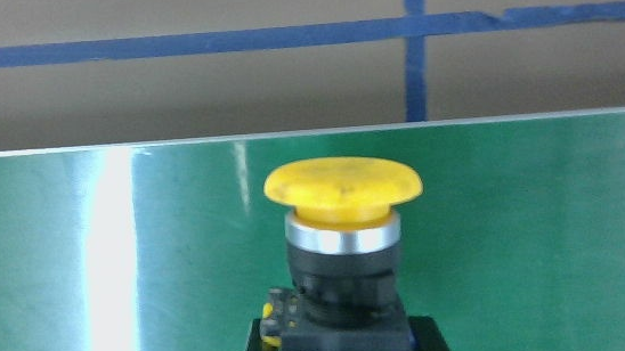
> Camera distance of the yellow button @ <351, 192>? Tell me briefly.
It's roughly 0.137 m from the lens.
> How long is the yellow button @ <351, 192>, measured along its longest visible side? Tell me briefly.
About 0.042 m, I think.
